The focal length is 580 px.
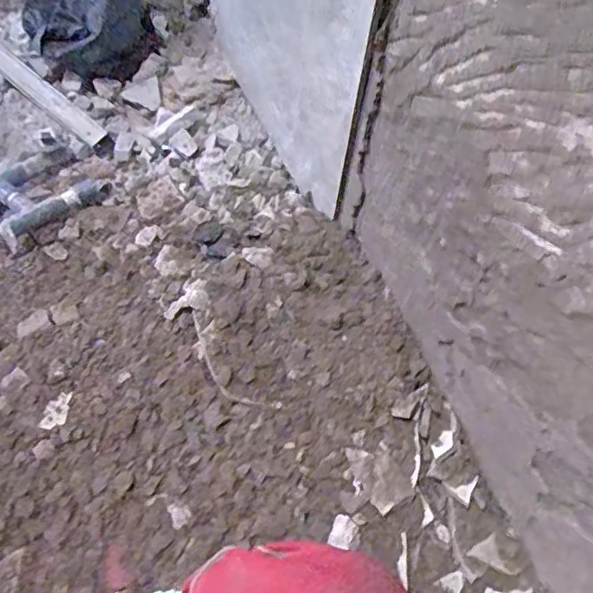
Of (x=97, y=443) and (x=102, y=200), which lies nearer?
(x=97, y=443)

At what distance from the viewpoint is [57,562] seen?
0.665 meters

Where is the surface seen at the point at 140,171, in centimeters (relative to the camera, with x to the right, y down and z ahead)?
(-25.2, -20.3, 92.8)

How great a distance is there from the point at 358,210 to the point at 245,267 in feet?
0.535

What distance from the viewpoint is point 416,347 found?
0.706 meters

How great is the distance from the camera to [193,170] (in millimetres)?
928

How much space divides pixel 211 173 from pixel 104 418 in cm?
40.9

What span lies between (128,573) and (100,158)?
615 mm

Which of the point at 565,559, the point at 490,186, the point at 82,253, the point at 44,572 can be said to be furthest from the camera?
the point at 82,253

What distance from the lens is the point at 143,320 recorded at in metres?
0.778

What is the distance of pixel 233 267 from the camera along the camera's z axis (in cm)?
75.6

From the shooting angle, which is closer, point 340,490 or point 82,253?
point 340,490

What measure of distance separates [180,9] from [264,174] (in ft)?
1.496

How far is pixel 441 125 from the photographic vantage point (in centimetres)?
50.6

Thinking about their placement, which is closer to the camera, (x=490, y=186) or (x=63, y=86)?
(x=490, y=186)

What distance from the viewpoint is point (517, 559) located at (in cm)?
65.7

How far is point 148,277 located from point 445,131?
47.3cm

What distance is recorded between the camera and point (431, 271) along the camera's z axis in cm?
60.6

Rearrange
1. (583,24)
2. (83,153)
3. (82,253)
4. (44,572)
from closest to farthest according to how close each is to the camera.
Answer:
(583,24)
(44,572)
(82,253)
(83,153)

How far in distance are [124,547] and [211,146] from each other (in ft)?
1.986

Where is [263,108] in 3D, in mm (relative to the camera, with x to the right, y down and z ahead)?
(-55, -312, 946)

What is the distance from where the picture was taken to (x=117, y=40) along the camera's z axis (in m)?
0.994

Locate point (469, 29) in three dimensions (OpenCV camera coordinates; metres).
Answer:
(0.131, -0.203, 0.431)
